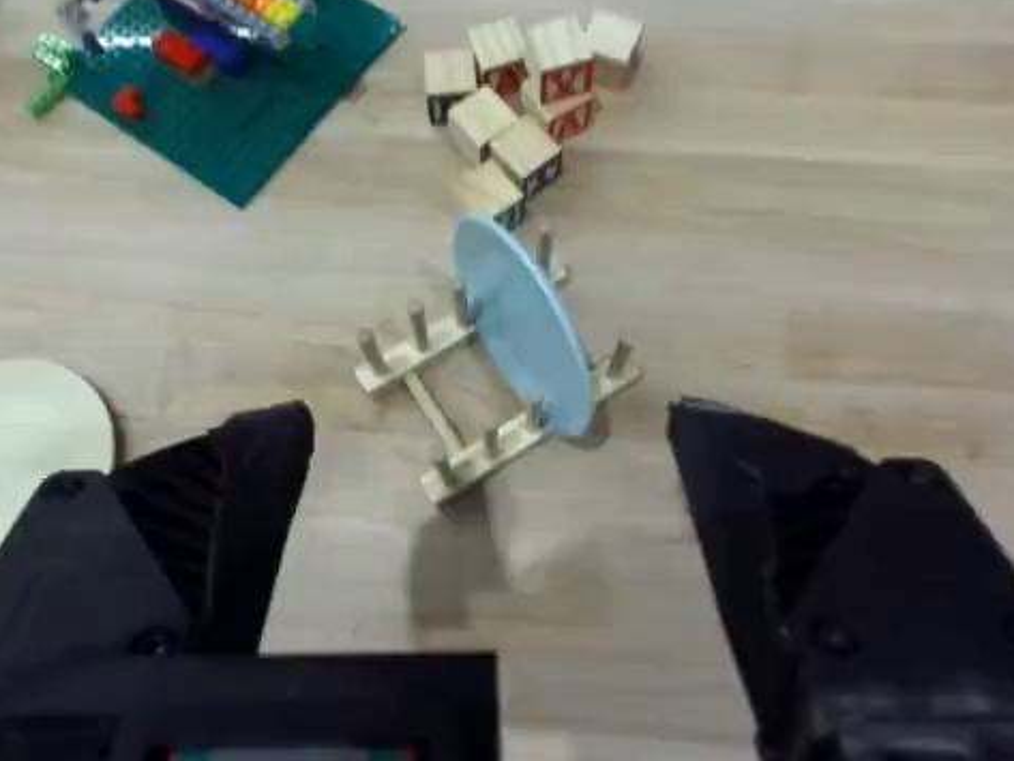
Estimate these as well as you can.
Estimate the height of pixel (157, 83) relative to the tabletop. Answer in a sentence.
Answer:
Pixel (157, 83) is 0.0 centimeters above the tabletop.
